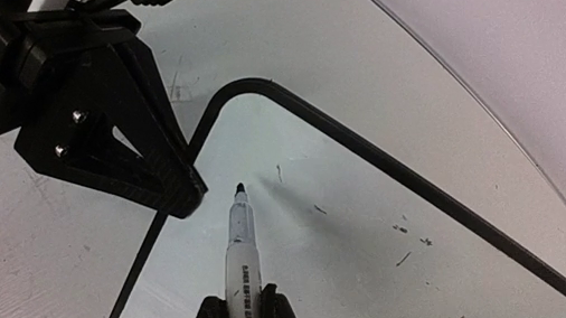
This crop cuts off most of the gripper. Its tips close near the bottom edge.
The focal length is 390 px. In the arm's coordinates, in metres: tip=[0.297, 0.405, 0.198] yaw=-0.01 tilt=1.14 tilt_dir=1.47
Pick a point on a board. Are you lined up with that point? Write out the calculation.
Board: at (374, 263)
Spot straight below the gripper: (251, 312)
Gap right in the image ≈ 0.059 m
Gap up in the image ≈ 0.025 m
Image right, in the arm's axes = (cos(yaw), sin(yaw)) = (cos(-0.01), sin(-0.01)) = (1.000, -0.010)
Image up, in the arm's axes = (-sin(yaw), cos(yaw)) = (0.010, 1.000)
Move = gap right × image right + gap up × image up = 0.059 × (1.000, -0.010) + 0.025 × (0.010, 1.000) = (0.059, 0.024) m
Goal = tip + move = (0.297, 0.405) + (0.059, 0.024) = (0.356, 0.429) m
Length of the move = √(0.059² + 0.024²) = 0.064 m
Lined up (within 0.02 m)? 0.064 ≥ 0.02, so no
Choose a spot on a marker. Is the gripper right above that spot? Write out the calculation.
Marker: at (237, 252)
Spot straight below the gripper: (251, 312)
Gap right in the image ≈ -0.003 m
Gap up in the image ≈ 0.018 m
Image right, in the arm's axes = (cos(yaw), sin(yaw)) = (cos(-0.01), sin(-0.01)) = (1.000, -0.010)
Image up, in the arm's axes = (-sin(yaw), cos(yaw)) = (0.010, 1.000)
Move = gap right × image right + gap up × image up = -0.003 × (1.000, -0.010) + 0.018 × (0.010, 1.000) = (-0.003, 0.018) m
Goal = tip + move = (0.297, 0.405) + (-0.003, 0.018) = (0.294, 0.423) m
Length of the move = √((-0.003)² + 0.018²) = 0.018 m
Lined up (within 0.02 m)? 0.018 < 0.02, so yes
